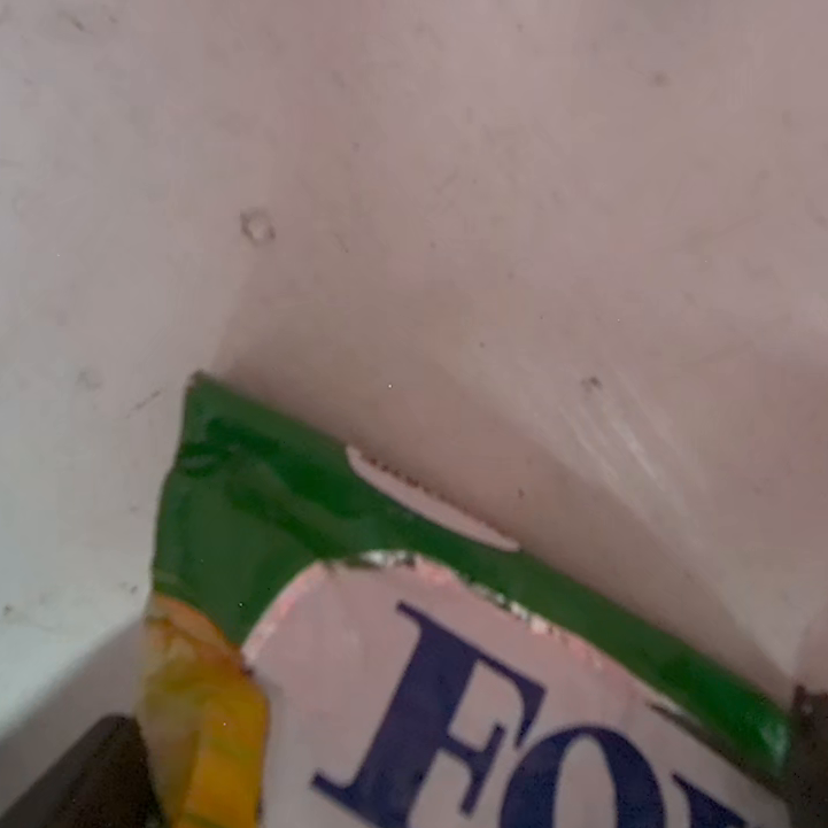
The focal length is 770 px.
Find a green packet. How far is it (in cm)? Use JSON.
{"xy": [463, 779], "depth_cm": 7.8}
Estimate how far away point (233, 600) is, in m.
0.08
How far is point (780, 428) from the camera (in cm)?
9.1
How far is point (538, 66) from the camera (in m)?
0.09
